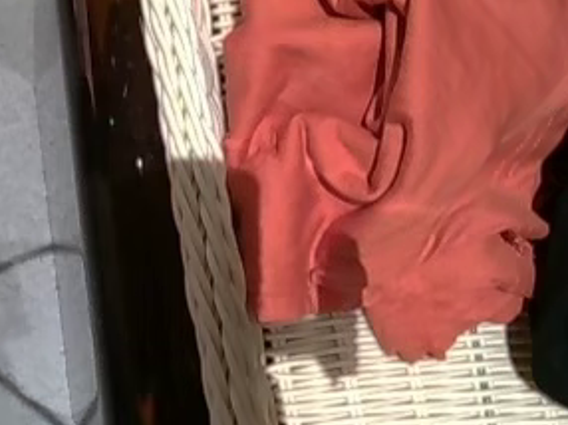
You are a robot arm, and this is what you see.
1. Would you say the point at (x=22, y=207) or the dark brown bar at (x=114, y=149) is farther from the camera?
The point at (x=22, y=207)
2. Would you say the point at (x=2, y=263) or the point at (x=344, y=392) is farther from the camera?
The point at (x=2, y=263)
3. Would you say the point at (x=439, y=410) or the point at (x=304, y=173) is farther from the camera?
The point at (x=439, y=410)
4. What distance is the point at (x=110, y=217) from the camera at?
0.278 meters
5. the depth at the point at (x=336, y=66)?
0.256 meters
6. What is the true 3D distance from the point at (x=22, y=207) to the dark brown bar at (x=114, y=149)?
0.377 meters
